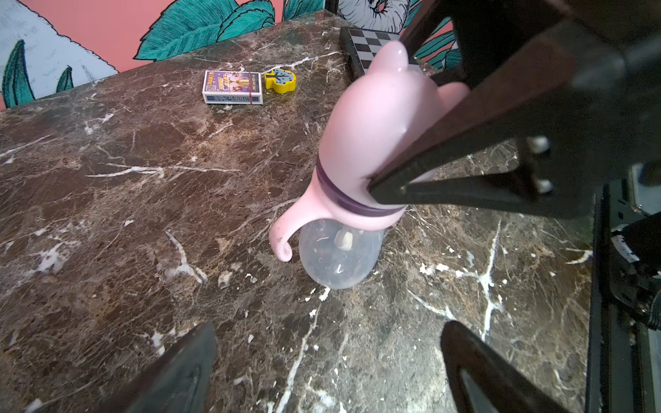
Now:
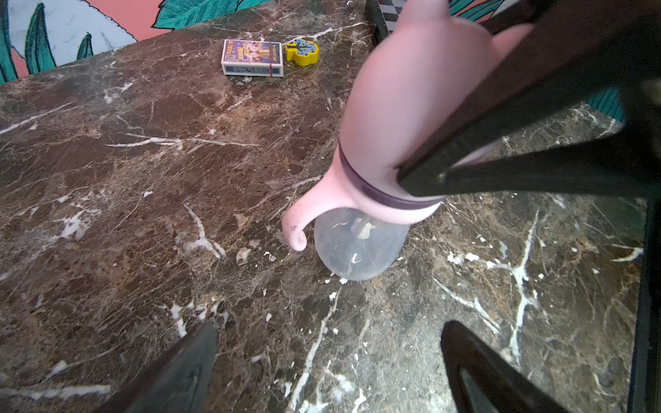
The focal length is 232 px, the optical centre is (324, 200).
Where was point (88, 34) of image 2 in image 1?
[68, 67]
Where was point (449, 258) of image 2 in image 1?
[421, 270]
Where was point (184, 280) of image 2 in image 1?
[165, 307]
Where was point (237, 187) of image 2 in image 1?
[219, 212]
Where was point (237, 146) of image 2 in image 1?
[219, 172]
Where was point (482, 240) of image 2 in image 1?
[451, 250]
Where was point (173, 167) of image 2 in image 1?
[154, 195]
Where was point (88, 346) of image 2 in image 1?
[66, 382]
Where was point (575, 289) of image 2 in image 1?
[535, 292]
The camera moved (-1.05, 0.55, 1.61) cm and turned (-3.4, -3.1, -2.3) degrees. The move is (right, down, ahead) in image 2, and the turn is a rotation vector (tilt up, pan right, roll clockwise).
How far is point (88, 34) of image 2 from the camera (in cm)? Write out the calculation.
Same point in image 1: (68, 67)
Lens distortion: small, but non-square pixels can throw off triangulation
Estimated depth ≈ 34.9 cm
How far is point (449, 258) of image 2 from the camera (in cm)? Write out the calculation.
Same point in image 1: (421, 270)
Lens distortion: small
With the camera's turn undone = (421, 270) rotated by (3.4, 3.1, 2.3) degrees = (432, 261)
Parallax in x = 432 - 449 = -17 px
Pixels from centre = 432 - 324 = 108 px
Depth = (focal length * move right - pixels from centre * move ahead) / parallax = (232 * (-1.05) - 108 * 1.61) / (-17) = (-243.6 - 173.88) / (-17) = -417.48 / (-17) = 24.6 cm
